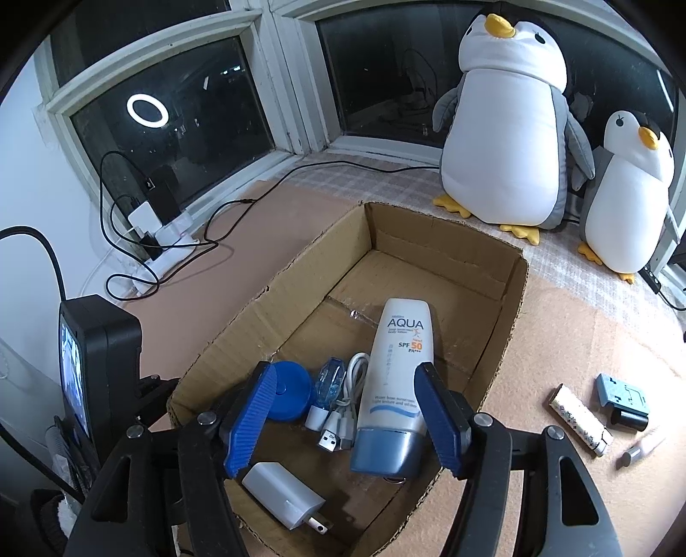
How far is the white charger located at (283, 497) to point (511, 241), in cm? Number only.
33.9
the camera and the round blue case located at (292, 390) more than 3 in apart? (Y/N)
Y
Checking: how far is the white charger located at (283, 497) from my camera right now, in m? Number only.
0.123
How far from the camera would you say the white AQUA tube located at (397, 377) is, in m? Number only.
0.166
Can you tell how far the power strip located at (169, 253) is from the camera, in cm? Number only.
34.5
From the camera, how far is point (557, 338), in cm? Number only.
18.7
